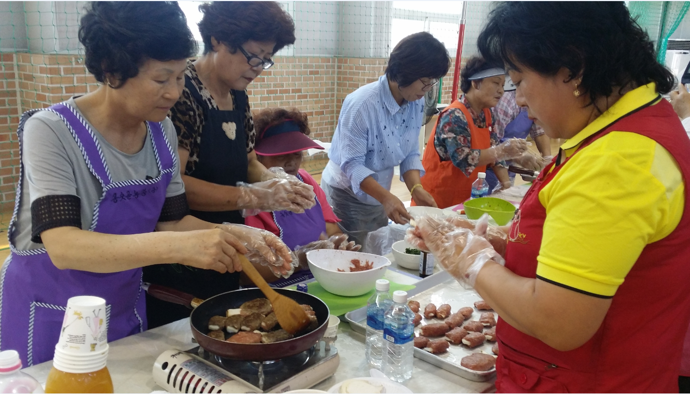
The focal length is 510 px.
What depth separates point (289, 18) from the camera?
2105 millimetres

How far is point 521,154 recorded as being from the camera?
11.4 ft

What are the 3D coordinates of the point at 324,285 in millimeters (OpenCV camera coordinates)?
(-75, 324, 1863)

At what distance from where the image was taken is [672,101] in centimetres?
324

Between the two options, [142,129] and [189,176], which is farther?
[189,176]

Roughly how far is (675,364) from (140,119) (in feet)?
5.21

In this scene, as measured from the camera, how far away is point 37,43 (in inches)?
181

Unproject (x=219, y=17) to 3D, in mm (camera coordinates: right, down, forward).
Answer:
(-487, -698, 1984)

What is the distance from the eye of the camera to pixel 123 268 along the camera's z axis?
1.38 meters

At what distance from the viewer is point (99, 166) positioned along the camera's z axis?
151cm

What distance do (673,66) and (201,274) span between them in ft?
28.1

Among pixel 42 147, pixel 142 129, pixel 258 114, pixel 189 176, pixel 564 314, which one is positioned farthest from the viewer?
pixel 258 114

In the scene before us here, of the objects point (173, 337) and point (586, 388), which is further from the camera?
point (173, 337)

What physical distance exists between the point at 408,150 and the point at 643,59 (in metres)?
2.19

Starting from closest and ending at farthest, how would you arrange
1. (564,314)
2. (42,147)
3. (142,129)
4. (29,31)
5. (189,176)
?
(564,314) → (42,147) → (142,129) → (189,176) → (29,31)

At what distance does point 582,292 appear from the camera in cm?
94

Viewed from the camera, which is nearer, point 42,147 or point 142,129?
point 42,147

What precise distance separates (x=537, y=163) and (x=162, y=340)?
2927 millimetres

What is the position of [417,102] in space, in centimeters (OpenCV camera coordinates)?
(46, -61, 327)

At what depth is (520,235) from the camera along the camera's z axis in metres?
1.16

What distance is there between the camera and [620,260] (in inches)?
36.5

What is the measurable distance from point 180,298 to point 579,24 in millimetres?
1400

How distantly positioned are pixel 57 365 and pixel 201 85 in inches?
54.5
